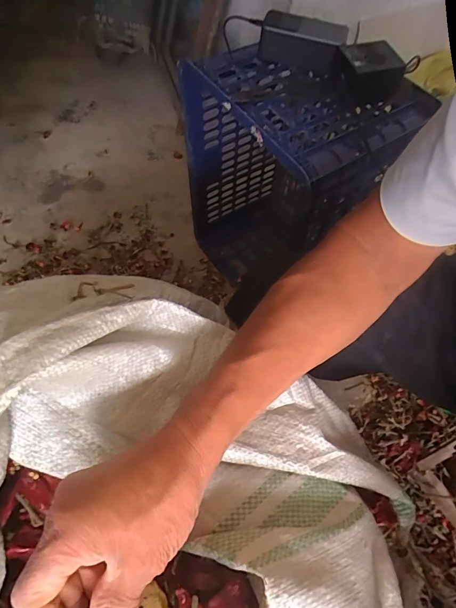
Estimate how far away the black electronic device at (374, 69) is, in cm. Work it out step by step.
Edge pixels: (335, 70), (405, 70)
Real size ≈ 10.5 cm
Apparent size = 405 - 335 = 70 px
Focal length ≈ 360 px
Distance = focal length · real size / apparent size = 360 · 10.5 / 70 = 54.0 cm
